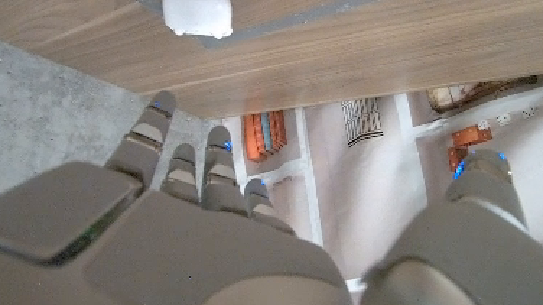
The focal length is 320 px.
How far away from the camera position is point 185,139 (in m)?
0.62

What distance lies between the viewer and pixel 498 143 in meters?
0.44

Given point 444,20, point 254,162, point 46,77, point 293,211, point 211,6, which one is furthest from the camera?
point 254,162

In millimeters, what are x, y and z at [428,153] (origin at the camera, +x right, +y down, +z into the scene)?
(238, 1, 492)

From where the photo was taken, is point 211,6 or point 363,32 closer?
point 211,6

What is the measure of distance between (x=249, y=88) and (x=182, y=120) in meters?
0.19

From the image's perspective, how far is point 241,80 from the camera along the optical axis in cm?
45.8

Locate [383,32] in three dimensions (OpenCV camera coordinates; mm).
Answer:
(115, -115, 329)

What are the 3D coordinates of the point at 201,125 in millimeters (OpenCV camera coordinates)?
(-146, -53, 663)

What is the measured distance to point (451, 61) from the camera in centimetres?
39.0

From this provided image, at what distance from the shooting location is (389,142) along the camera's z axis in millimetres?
522

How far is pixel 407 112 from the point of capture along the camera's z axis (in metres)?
0.51

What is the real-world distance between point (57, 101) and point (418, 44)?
453mm

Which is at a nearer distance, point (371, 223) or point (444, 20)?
point (444, 20)

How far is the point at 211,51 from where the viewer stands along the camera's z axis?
0.38 meters

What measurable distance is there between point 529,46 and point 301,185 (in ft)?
1.19

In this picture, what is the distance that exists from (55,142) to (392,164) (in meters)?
0.49

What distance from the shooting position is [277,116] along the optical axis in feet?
2.02

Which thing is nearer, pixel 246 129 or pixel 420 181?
pixel 420 181

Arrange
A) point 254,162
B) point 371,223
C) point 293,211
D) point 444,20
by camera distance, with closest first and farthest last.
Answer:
1. point 444,20
2. point 371,223
3. point 293,211
4. point 254,162

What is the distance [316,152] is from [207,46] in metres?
0.28

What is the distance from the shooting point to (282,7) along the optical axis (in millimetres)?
292

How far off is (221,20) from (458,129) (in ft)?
1.24
